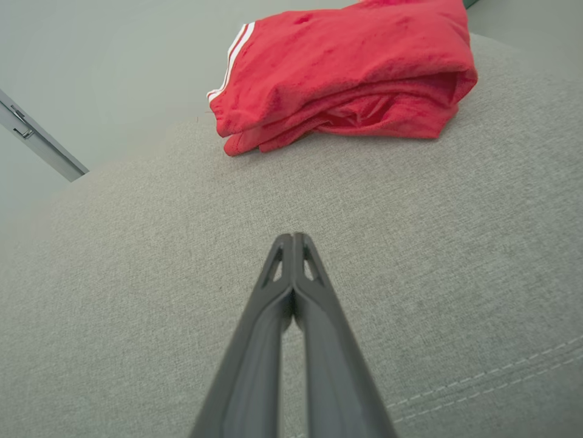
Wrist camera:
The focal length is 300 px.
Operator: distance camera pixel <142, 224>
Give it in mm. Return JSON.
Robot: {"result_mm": 266}
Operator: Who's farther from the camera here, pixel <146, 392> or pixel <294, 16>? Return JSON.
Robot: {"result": "pixel <294, 16>"}
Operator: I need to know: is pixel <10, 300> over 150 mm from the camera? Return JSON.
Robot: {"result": true}
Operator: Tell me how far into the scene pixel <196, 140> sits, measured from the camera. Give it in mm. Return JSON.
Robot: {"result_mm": 322}
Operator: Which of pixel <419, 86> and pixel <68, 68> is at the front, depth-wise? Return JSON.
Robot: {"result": "pixel <419, 86>"}
